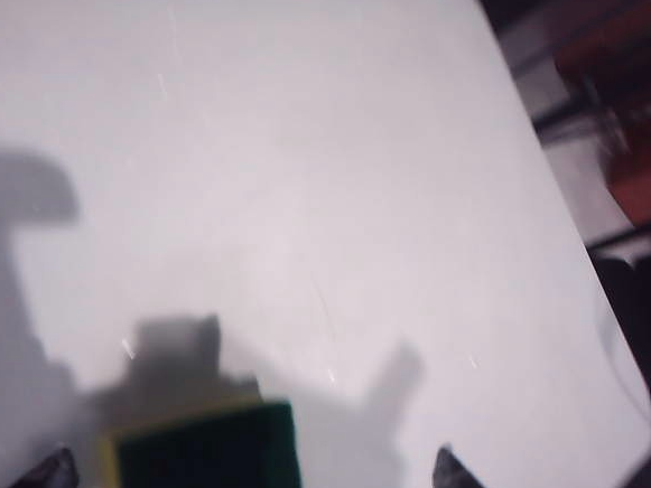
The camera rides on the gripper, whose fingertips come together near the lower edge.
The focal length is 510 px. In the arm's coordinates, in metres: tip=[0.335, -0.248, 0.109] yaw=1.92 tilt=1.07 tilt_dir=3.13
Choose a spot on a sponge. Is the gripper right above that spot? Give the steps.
Sponge: at (208, 475)
Spot straight below the gripper: (121, 483)
Offset right in the image ≈ 0.028 m
Offset up in the image ≈ 0.005 m
Image right, in the arm's axes = (cos(yaw), sin(yaw)) = (cos(1.92), sin(1.92)) = (-0.342, 0.940)
Image up, in the arm's axes = (-sin(yaw), cos(yaw)) = (-0.940, -0.342)
Move = offset right × image right + offset up × image up = 0.028 × (-0.342, 0.940) + 0.005 × (-0.940, -0.342) = (-0.014, 0.025) m
Goal = tip + move = (0.335, -0.248) + (-0.014, 0.025) = (0.321, -0.223) m
Length of the move = √((-0.014)² + 0.025²) = 0.029 m
Lined up (within 0.02 m)? 0.029 ≥ 0.02, so no
